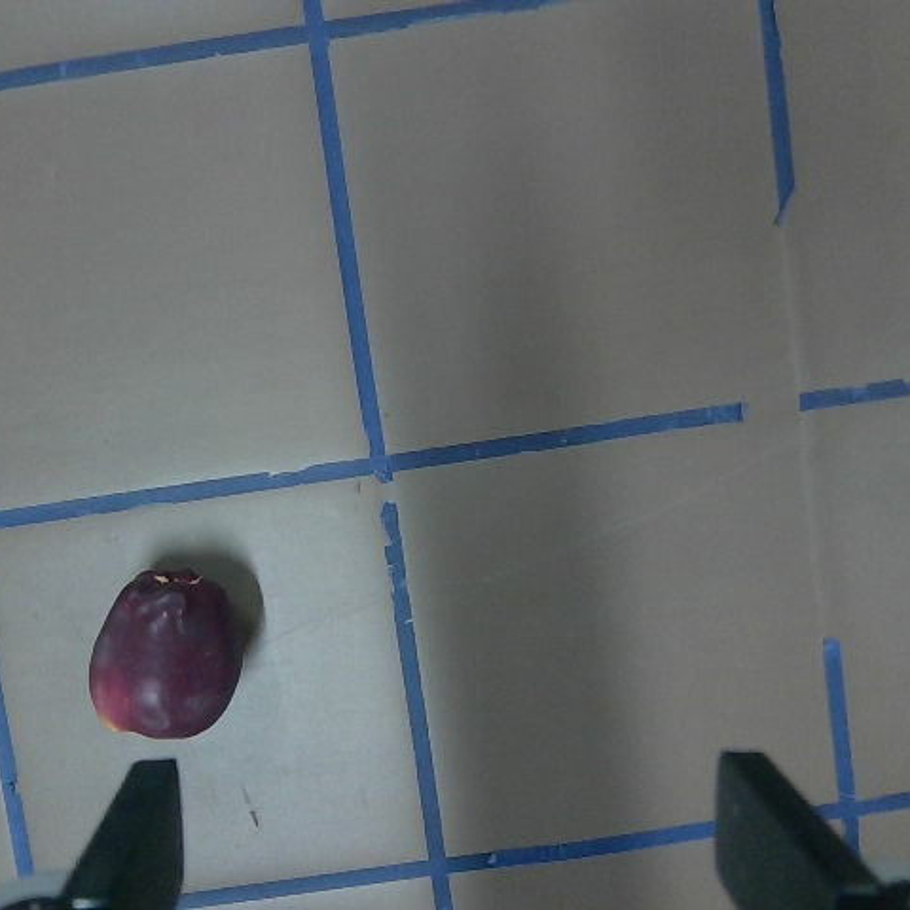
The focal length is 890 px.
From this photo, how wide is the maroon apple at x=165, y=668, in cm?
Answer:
7.3
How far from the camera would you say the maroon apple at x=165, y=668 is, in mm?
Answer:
443
